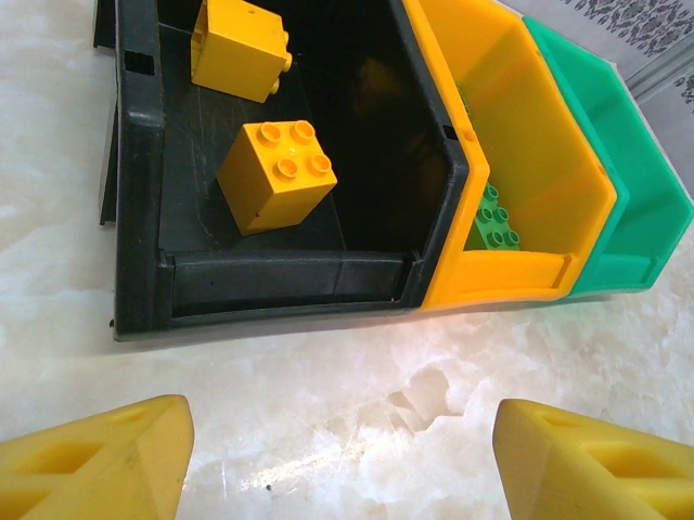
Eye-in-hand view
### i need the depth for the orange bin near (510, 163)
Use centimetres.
27.6

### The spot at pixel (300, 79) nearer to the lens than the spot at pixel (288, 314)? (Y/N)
N

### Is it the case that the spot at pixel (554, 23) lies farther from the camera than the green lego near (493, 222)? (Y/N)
Y

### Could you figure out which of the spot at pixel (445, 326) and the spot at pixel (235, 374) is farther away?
spot at pixel (445, 326)

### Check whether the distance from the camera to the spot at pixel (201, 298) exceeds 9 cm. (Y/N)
Y

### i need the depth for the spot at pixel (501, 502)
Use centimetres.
20.6

